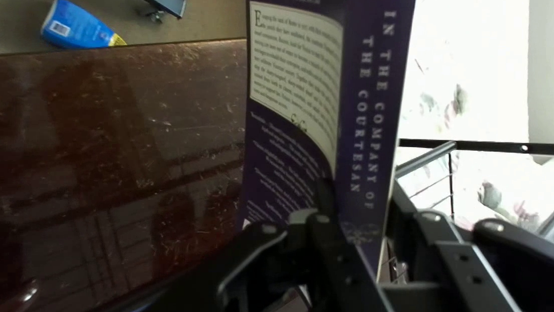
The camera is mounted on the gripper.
A straight line from the surface at (537, 176) to the blue bottle at (78, 27) would be 2.26 m long.
The floor at (213, 15) lies at roughly 1.24 m from the camera.
The blue bottle at (78, 27) lies at roughly 0.94 m from the camera.
Taking depth into account, the floor at (213, 15) and the surface at (193, 38) are 0.11 m apart.
Of the surface at (110, 245) and the surface at (502, 137), the one nearer the lens is the surface at (110, 245).
The surface at (193, 38) is at a depth of 1.20 m.
The surface at (6, 25) sits 0.91 m from the camera.
Looking at the surface at (537, 176) and the surface at (124, 253), what sits nearer the lens is the surface at (124, 253).
